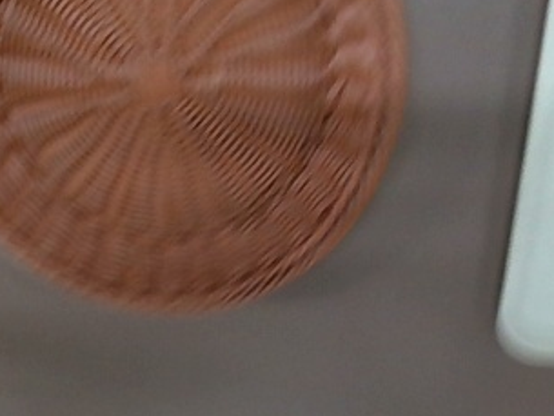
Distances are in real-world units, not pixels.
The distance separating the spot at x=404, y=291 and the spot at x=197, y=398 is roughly 18.3 centimetres.
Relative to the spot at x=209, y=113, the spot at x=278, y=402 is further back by 8.2 centimetres.
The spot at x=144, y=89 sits 45.8 centimetres from the camera.
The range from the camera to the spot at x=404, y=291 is 50.6 centimetres.
